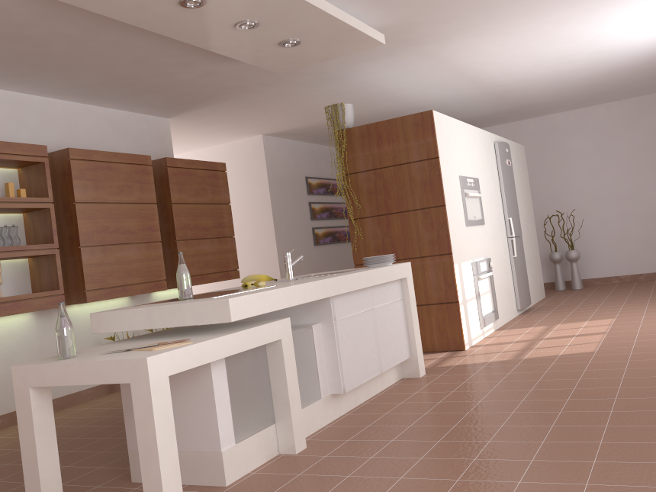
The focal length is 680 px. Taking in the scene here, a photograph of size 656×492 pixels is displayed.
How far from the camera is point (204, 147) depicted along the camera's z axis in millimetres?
8750

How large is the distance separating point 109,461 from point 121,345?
3.02ft

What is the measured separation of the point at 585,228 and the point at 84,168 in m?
6.93

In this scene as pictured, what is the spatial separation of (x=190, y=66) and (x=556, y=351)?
3.50 metres

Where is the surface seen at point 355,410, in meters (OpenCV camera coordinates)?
(0.16, 0.96, 3.98)

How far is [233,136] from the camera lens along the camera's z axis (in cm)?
822

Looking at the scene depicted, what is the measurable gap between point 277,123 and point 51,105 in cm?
277

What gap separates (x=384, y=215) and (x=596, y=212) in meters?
4.86

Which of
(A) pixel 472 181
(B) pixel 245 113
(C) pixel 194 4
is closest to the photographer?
(C) pixel 194 4

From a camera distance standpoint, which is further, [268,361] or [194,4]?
[194,4]

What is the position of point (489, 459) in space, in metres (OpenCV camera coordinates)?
(0.67, 0.88, 2.81)

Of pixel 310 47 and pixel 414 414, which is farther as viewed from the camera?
pixel 310 47

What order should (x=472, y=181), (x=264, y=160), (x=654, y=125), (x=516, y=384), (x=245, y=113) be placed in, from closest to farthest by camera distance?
(x=516, y=384), (x=472, y=181), (x=245, y=113), (x=264, y=160), (x=654, y=125)

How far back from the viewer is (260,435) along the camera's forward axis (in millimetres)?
3195

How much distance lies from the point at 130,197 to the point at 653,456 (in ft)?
14.6

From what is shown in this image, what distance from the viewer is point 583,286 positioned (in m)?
9.49

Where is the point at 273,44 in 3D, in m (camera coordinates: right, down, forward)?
(-0.36, -1.34, 4.48)

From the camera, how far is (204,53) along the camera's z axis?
4933 millimetres

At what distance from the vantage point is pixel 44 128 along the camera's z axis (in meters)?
5.50

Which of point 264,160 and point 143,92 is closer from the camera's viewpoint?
point 143,92

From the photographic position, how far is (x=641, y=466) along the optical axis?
2496 millimetres

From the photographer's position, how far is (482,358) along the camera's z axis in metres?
5.09

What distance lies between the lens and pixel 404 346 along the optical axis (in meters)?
4.60
